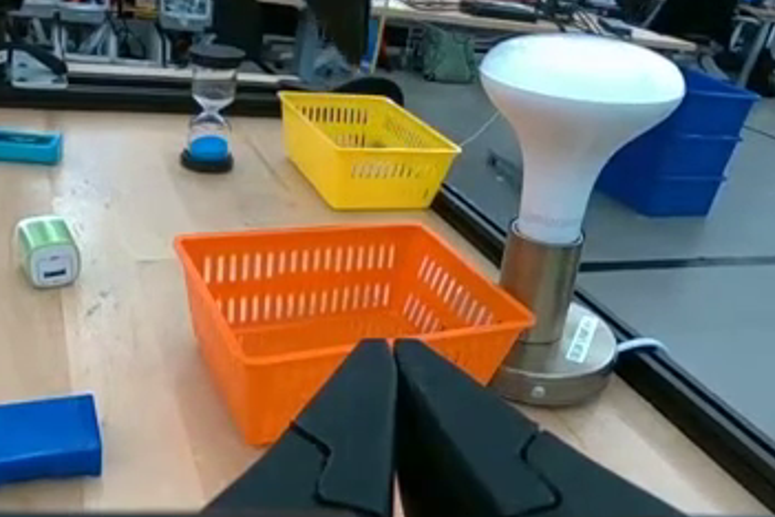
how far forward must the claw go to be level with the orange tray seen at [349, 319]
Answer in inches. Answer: 10.9
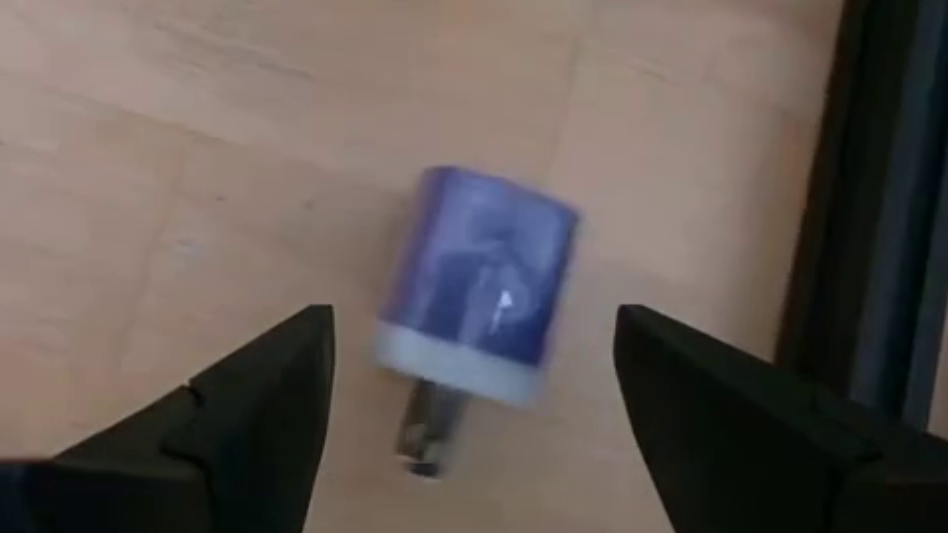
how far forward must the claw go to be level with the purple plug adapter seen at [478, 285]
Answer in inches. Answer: 0.2
